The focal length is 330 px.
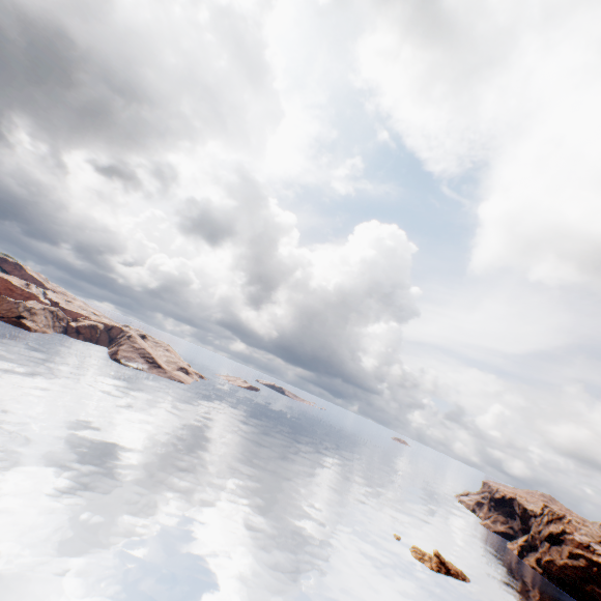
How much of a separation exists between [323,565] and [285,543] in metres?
5.63

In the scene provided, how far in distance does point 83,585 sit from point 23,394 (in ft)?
147

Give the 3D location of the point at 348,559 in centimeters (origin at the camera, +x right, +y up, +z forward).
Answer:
(703, -3757, 4675)

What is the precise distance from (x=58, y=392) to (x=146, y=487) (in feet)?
116

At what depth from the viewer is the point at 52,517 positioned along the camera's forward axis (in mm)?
31710

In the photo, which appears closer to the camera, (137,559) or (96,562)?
(96,562)

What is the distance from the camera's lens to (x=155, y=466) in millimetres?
50968

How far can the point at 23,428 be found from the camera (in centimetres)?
4626

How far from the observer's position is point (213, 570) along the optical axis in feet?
109

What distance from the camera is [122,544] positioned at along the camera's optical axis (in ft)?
104

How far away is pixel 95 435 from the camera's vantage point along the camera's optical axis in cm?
5324

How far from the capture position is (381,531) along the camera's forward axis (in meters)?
62.7

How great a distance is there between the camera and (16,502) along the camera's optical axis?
31882 millimetres

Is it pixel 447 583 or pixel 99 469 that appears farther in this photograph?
pixel 447 583

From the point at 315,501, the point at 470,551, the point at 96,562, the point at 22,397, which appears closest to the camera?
the point at 96,562

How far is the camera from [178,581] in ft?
98.5

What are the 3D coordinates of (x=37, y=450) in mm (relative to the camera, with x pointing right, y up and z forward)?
(-33275, -19175, 42352)

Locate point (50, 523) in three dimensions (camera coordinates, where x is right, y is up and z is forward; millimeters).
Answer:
(-23239, -20901, 30824)

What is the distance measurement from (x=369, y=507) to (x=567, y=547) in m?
45.8

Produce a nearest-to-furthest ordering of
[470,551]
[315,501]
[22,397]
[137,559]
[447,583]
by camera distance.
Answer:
[137,559] < [447,583] < [22,397] < [315,501] < [470,551]

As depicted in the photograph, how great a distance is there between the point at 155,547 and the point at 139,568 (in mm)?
3613

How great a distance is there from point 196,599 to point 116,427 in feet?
130

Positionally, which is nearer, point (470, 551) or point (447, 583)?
point (447, 583)
